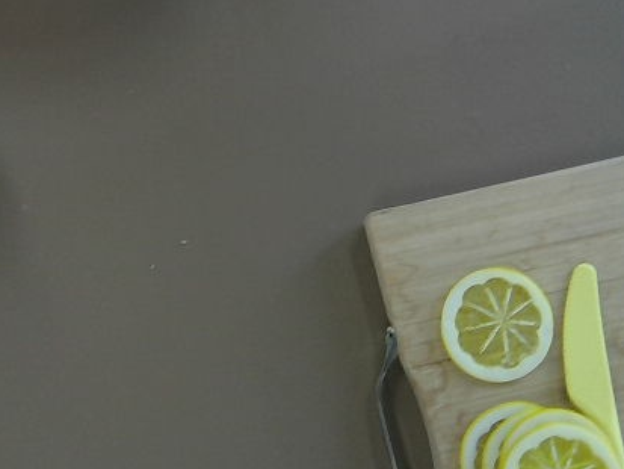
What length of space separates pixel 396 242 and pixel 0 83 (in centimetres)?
23.9

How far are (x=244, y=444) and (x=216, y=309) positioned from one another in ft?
0.237

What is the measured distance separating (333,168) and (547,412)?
0.545 ft

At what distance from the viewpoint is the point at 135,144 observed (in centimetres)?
38.9

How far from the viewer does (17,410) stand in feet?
1.219

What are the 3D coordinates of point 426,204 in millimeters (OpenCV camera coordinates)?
(60, -16, 374)

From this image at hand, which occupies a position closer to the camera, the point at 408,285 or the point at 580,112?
the point at 408,285

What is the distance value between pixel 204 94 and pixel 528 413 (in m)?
0.240

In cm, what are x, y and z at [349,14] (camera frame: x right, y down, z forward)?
(2.2, -12.6, 40.1)

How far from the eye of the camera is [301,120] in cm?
39.4

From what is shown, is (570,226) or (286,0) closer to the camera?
(570,226)

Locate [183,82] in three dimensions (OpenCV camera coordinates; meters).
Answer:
(-0.073, -0.086, 0.394)

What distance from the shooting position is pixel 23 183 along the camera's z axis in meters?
0.385

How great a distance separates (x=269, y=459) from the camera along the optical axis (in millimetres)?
373

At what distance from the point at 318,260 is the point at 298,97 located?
0.093m

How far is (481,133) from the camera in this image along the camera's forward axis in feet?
1.300

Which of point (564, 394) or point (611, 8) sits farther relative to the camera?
point (611, 8)

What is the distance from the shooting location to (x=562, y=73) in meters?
0.402

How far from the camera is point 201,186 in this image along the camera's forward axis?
1.273 feet

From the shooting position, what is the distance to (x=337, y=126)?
0.394 meters

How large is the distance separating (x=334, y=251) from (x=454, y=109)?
0.105m
